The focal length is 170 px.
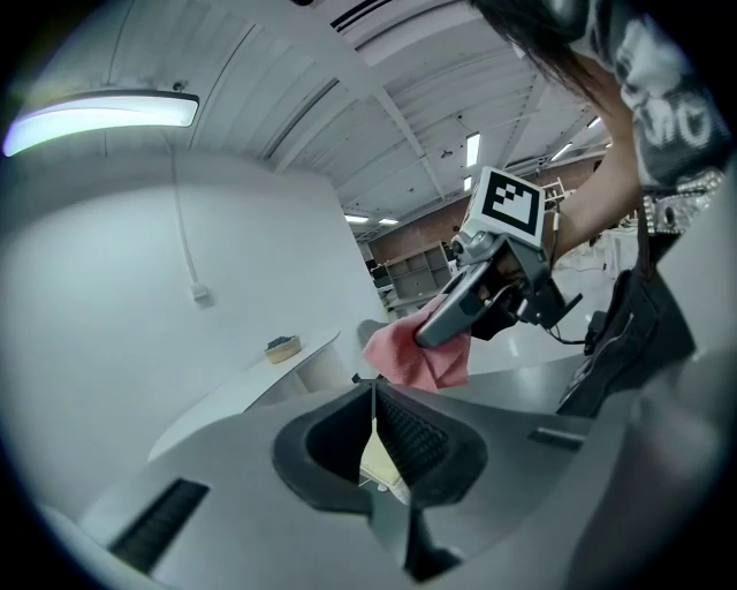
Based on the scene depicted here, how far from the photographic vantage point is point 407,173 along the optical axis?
9.834ft

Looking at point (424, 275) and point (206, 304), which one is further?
point (424, 275)

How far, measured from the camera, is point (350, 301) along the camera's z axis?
6.574 ft

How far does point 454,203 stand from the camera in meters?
4.473

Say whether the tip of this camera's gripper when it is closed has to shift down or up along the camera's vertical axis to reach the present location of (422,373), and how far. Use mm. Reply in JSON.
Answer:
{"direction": "down", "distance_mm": 29}

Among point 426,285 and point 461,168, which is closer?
point 426,285

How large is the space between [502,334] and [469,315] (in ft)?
7.549

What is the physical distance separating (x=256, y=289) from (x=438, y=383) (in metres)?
1.372

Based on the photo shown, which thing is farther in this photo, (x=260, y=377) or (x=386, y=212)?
(x=386, y=212)

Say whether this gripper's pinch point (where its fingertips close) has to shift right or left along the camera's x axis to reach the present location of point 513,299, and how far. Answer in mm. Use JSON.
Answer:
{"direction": "right", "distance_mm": 147}

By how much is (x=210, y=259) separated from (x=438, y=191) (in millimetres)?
5355

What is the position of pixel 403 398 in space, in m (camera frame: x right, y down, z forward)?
(0.019, 0.056, 0.086)

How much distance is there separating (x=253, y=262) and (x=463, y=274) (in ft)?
4.771

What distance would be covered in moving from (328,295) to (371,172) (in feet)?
7.628

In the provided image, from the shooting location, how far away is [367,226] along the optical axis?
4700 millimetres

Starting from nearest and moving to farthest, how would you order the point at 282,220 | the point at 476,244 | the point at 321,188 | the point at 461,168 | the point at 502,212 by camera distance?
the point at 502,212 < the point at 476,244 < the point at 282,220 < the point at 321,188 < the point at 461,168

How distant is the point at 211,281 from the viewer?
3.020ft

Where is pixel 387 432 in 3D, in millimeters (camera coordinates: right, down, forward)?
(11, 84, 90)

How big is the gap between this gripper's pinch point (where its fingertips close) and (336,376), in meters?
0.993

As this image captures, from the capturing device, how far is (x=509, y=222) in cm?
11.6

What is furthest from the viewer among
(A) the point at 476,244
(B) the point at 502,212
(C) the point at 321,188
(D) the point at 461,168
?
(D) the point at 461,168

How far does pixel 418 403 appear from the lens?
0.077 m

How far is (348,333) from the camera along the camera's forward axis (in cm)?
182.9

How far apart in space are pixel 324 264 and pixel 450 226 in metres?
4.340

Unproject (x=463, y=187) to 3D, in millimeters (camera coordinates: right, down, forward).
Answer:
(2803, -3217, 4292)

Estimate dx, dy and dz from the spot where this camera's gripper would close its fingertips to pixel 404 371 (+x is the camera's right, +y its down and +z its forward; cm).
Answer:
(2.9, 2.6, 6.1)

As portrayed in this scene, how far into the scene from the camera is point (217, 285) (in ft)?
3.113
